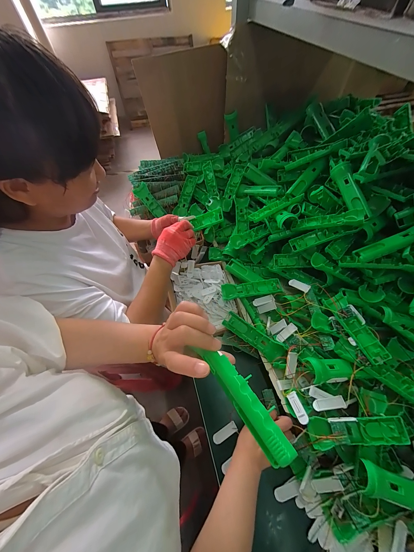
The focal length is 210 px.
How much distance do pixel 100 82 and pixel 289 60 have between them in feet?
3.908

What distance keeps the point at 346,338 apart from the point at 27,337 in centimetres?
54.8

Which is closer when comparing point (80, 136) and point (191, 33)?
point (80, 136)

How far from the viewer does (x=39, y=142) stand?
0.814 ft

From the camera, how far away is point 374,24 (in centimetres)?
27.9

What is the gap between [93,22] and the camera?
101.7cm

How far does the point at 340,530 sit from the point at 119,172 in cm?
213.1

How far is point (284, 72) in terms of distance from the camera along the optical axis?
0.649 meters

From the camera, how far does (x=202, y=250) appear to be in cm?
66.9

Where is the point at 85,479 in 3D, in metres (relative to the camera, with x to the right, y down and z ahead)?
(-0.099, 0.167, 0.170)

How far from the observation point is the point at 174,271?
574 mm

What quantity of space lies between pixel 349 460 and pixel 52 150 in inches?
26.88

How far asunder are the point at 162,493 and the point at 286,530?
0.330m

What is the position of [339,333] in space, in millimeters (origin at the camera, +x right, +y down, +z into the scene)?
(291, 127, 455)

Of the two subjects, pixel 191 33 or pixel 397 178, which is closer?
pixel 397 178

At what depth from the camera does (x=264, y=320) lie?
55.1cm

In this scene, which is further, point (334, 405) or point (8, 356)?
point (334, 405)

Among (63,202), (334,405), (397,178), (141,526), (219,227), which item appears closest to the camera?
(141,526)

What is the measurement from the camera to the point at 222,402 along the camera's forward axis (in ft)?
1.616

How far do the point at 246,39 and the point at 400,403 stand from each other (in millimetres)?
917

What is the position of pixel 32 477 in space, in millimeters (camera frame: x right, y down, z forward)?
(-129, 149, 154)

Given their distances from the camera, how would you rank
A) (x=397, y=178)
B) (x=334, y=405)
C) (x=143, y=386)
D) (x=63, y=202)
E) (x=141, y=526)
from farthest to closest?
(x=143, y=386) → (x=397, y=178) → (x=334, y=405) → (x=63, y=202) → (x=141, y=526)

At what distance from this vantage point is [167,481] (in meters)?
0.252
